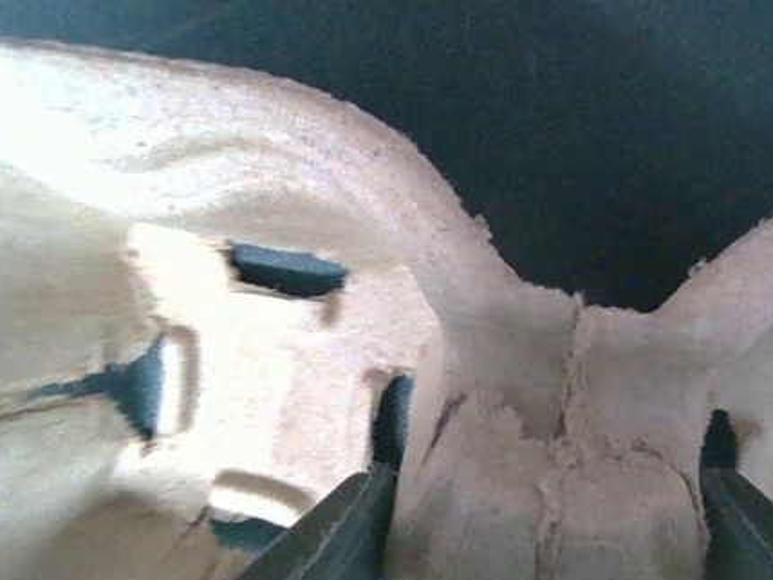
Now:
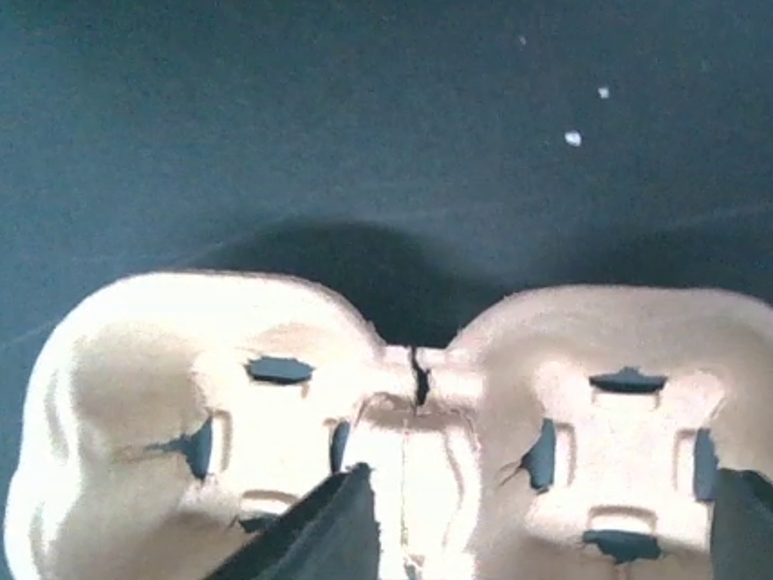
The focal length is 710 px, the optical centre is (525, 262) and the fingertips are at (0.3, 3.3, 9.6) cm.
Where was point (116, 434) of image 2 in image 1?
out of view
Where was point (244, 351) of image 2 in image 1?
[214, 230]
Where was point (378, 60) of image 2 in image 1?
out of view
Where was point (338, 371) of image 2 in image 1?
[397, 287]
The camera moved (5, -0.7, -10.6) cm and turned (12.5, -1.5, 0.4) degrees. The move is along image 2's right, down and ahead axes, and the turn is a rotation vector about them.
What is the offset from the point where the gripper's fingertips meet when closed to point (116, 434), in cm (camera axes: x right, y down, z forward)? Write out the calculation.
Match in image 1: out of view, so can't triangulate
Depth: about 20.2 cm
Right of the camera: about -11.8 cm
Down from the camera: about 5.0 cm
Offset = (right, down, depth) - fingertips = (-11.8, 5.0, 20.2) - (0.3, 3.3, 9.6) = (-12.1, 1.7, 10.6) cm
Between the fingers? no
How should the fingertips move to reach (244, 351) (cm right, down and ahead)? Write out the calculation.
Match in image 1: (214, 230)
Lens distortion: small
Corrected for the turn = (214, 230) rotated by (-12.5, 1.5, -0.4) degrees = (232, 388)
Disparity in y = 388 - 351 = 37 px
Pixels from centre = 388 - 262 = 126 px
Depth = (focal length * move down - pixels from centre * move ahead) / disparity = (710 * (-0.7) - 126 * (-10.6)) / 37 = (-497 - (-1335.6)) / 37 = 838.6 / 37 = 22.7 cm
Right of the camera = (x - centre x) * depth / focal length = (244 - 525) * 22.7 / 710 = -9.0 cm
Down from the camera = (y - centre y) * depth / focal length = (351 - 262) * 22.7 / 710 = 2.8 cm
Offset = (right, down, depth) - fingertips = (-9.0, 2.8, 22.7) - (0.3, 3.3, 9.6) = (-9.3, -0.5, 13.1) cm
Between the fingers? no
